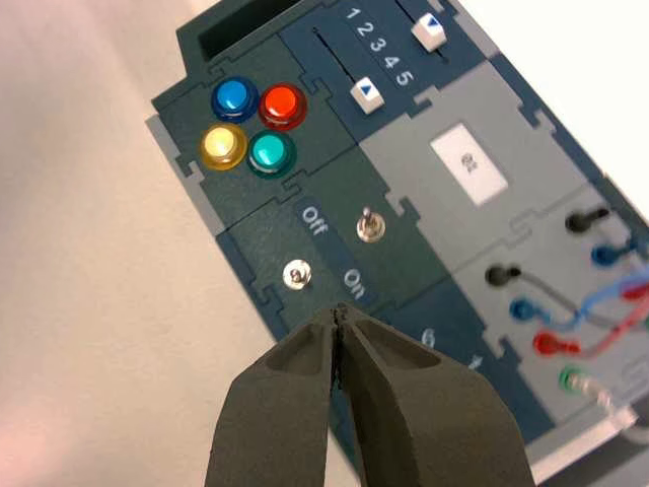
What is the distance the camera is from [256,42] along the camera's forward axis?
11.79 inches

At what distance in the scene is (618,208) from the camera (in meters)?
0.257

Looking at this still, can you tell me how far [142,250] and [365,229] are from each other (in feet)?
0.705

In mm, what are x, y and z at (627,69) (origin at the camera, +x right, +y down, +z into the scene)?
(250, -144, 362)

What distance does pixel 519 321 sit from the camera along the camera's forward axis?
0.252 meters

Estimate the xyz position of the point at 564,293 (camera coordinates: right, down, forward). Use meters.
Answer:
(0.139, 0.029, 0.254)

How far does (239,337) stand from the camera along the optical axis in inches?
13.94

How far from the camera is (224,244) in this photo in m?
0.278

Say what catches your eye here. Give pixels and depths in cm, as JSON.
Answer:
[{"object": "small round red domed button", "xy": [279, 101], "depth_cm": 28.1}, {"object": "blue button", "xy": [232, 98], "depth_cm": 28.5}, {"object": "metal toggle switch", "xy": [371, 226], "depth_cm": 26.9}, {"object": "white slider", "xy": [367, 96], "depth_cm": 26.9}]

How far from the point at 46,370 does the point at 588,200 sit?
43.6cm

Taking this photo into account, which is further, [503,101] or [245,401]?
[503,101]

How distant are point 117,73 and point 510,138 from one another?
1.178 ft

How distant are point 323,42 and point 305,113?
53mm

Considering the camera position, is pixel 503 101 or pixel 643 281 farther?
pixel 503 101

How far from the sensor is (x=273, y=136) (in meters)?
0.277

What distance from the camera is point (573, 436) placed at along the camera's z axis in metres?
0.240

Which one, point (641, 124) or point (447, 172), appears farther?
point (641, 124)

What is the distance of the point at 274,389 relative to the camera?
0.257ft
